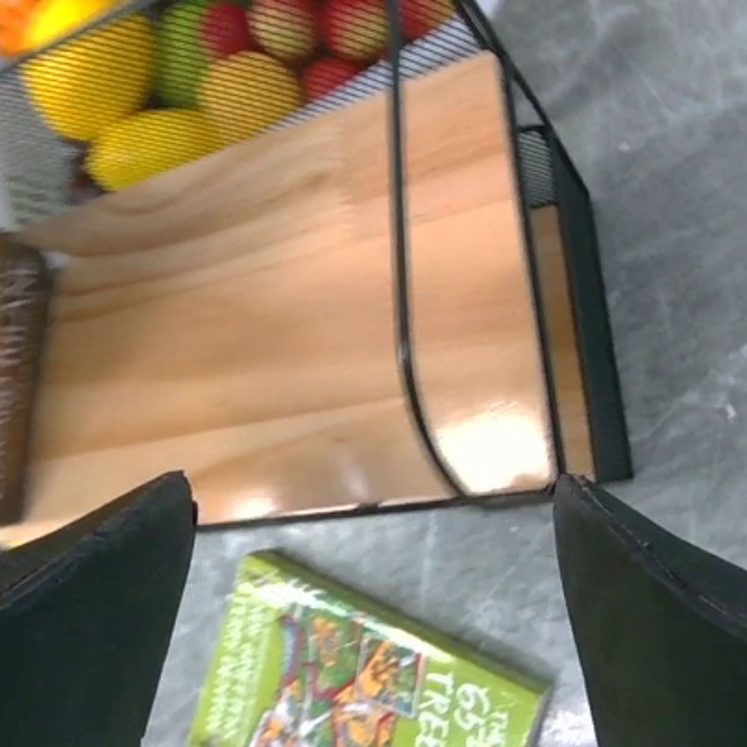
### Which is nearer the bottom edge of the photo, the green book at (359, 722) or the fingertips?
the green book at (359, 722)

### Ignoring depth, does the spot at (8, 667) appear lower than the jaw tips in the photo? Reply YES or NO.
YES

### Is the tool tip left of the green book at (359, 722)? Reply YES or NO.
NO

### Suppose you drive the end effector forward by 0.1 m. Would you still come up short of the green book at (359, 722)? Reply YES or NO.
NO

